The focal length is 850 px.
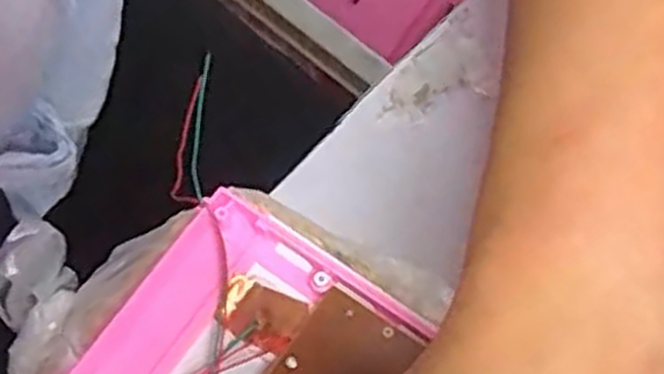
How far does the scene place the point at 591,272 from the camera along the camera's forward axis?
18.6 centimetres

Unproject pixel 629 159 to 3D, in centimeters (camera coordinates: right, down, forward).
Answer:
(6.7, -0.6, 18.9)

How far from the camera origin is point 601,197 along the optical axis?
188 mm

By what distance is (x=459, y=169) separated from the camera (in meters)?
0.333

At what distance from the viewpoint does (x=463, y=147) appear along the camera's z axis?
337 mm

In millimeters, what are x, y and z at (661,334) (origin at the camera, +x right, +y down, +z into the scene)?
(75, 33, 188)

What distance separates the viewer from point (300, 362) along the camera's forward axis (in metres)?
0.265

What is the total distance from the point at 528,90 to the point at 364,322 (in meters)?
0.098

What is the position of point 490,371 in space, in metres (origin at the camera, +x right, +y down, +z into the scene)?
(0.035, 0.040, 0.183)

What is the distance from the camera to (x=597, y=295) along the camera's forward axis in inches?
7.31

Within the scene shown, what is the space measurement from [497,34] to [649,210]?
17.7cm

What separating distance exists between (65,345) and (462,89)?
0.594 feet

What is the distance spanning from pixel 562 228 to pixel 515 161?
0.067 ft

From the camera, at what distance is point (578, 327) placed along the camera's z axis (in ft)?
0.607

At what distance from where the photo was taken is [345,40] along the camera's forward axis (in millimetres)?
658

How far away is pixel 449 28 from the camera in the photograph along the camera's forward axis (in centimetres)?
36.1
